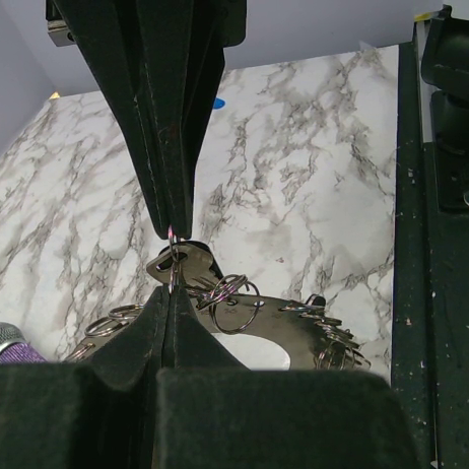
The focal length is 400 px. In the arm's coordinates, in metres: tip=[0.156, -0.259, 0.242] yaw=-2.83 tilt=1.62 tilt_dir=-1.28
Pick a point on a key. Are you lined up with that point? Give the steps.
Key: pixel (200, 269)
Spot straight below the gripper: (279, 461)
Error right in the image ≈ 0.011 m (as if seen from straight overhead; perspective puts the point's pixel left of the landing spot)
Error up in the image ≈ 0.013 m
Image right, in the arm's axes = (cos(yaw), sin(yaw)) = (cos(-2.83), sin(-2.83)) = (-0.952, -0.307)
Image up, in the arm's axes = (-sin(yaw), cos(yaw)) = (0.307, -0.952)
Move = error right × image right + error up × image up = 0.011 × (-0.952, -0.307) + 0.013 × (0.307, -0.952) = (-0.006, -0.016) m
Goal = tip + move = (0.156, -0.259) + (-0.006, -0.016) = (0.150, -0.275) m
Distance to move = √((-0.006)² + (-0.016)²) = 0.017 m
Lined up (within 0.02 m)? 0.017 < 0.02, so yes
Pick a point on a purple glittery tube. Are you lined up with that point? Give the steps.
Purple glittery tube: pixel (19, 352)
Spot straight below the gripper: (279, 461)
Error right in the image ≈ -0.241 m
Error up in the image ≈ 0.110 m
Image right, in the arm's axes = (cos(yaw), sin(yaw)) = (cos(-2.83), sin(-2.83)) = (-0.952, -0.307)
Image up, in the arm's axes = (-sin(yaw), cos(yaw)) = (0.307, -0.952)
Move = error right × image right + error up × image up = -0.241 × (-0.952, -0.307) + 0.110 × (0.307, -0.952) = (0.263, -0.031) m
Goal = tip + move = (0.156, -0.259) + (0.263, -0.031) = (0.419, -0.290) m
Distance to move = √(0.263² + (-0.031)²) = 0.265 m
Lined up (within 0.02 m)? 0.265 ≥ 0.02, so no
